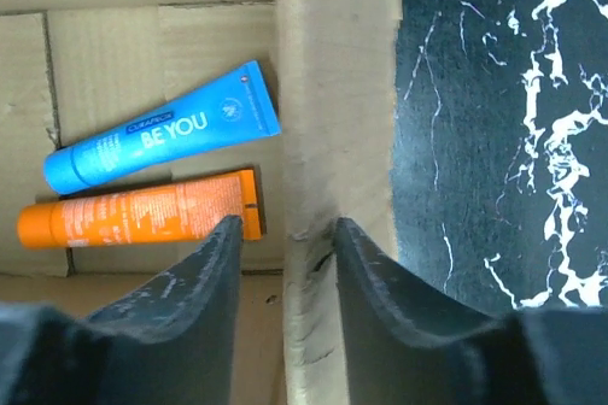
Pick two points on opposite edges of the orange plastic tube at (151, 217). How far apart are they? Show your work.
Physical span: about 15.7 cm
Endpoints: (18, 235), (257, 203)
Span in the image = sqrt((257 - 18)^2 + (235 - 203)^2) = 241 px
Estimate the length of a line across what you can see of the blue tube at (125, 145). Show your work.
Physical span: about 14.9 cm
Endpoints: (45, 174), (268, 96)
Span in the image = sqrt((268 - 45)^2 + (174 - 96)^2) = 236 px
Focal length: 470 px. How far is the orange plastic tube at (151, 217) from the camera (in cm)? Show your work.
Distance = focal length * physical span / span in the image = 470 * 15.7 / 241 = 30.6 cm
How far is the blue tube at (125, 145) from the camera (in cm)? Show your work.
Distance = focal length * physical span / span in the image = 470 * 14.9 / 236 = 29.7 cm
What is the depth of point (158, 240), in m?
0.296
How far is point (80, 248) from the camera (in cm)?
31.8
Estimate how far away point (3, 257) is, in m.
0.328
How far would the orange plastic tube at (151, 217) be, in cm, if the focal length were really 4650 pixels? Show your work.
Distance = focal length * physical span / span in the image = 4650 * 15.7 / 241 = 302.9 cm
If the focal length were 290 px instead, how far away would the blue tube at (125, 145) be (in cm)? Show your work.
Distance = focal length * physical span / span in the image = 290 * 14.9 / 236 = 18.3 cm
